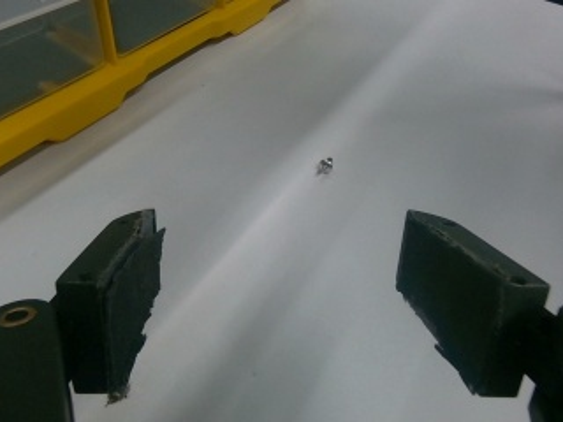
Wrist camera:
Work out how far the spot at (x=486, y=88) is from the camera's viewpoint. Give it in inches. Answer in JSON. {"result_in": 14.2}
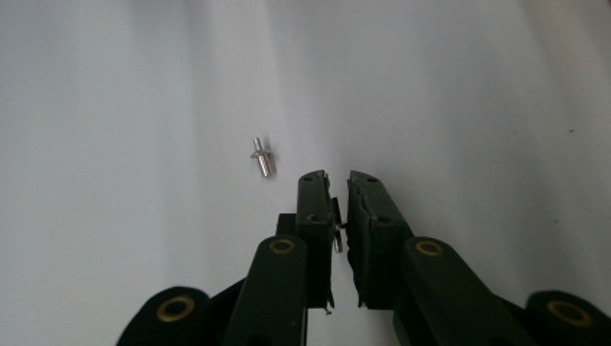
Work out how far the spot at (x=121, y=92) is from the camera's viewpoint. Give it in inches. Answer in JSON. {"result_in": 6.7}
